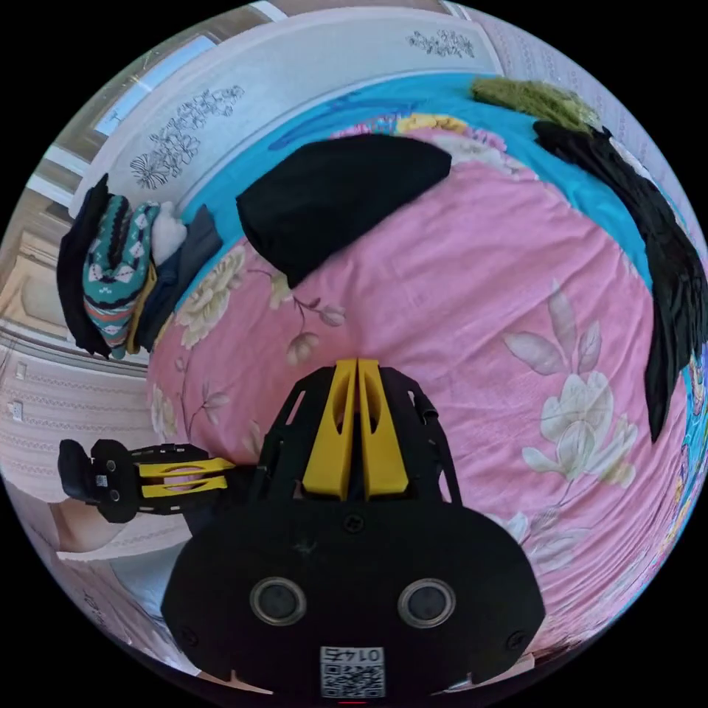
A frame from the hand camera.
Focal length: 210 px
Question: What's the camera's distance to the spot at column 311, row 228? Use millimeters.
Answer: about 184 millimeters

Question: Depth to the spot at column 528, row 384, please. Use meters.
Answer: about 0.132 meters

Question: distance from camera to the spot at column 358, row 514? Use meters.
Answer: about 0.046 meters

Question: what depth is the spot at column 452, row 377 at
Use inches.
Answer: about 6.1 inches

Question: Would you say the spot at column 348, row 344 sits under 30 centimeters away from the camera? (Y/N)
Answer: Y

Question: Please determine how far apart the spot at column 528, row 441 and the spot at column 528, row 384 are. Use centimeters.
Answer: about 4.7 centimeters

